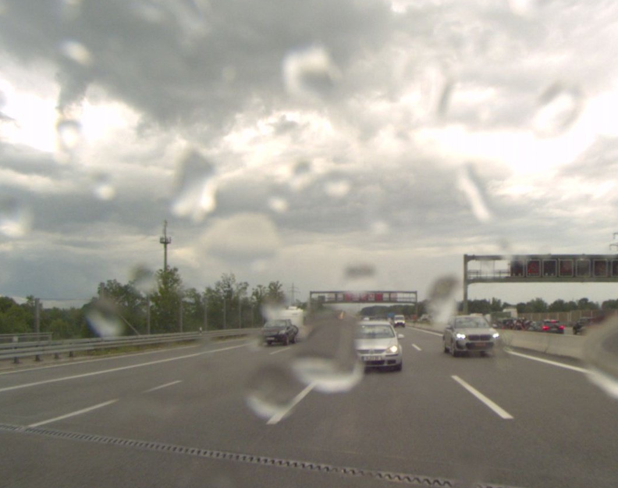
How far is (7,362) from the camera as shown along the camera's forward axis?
23.7m

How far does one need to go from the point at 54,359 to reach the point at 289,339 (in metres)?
13.6

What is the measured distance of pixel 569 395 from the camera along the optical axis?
9.22m

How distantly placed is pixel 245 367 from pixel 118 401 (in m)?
7.94

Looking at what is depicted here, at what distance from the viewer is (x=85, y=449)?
23.7 feet

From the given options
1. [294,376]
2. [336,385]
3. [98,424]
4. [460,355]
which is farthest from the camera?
[460,355]

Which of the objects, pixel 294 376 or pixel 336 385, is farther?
pixel 294 376

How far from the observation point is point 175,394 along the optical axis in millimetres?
12506

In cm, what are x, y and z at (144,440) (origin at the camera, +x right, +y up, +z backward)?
(-227, -281, -758)

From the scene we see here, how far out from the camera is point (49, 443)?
7.76m

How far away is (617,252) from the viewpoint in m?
53.2

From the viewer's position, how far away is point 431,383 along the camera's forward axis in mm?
11955

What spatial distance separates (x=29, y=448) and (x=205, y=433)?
7.48ft

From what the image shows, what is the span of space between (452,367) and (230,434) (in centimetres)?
939

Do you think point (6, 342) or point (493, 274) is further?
point (493, 274)

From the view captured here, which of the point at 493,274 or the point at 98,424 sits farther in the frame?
the point at 493,274

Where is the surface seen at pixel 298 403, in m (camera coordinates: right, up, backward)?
(-0.14, -3.19, -10.37)

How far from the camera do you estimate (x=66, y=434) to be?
329 inches

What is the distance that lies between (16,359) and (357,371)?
50.5ft

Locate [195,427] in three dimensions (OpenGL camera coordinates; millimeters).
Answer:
(-1720, -2899, -8316)

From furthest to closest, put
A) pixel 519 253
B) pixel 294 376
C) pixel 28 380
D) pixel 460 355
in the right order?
pixel 519 253, pixel 460 355, pixel 28 380, pixel 294 376

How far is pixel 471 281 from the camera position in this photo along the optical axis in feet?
181

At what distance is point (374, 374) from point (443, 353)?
7188mm
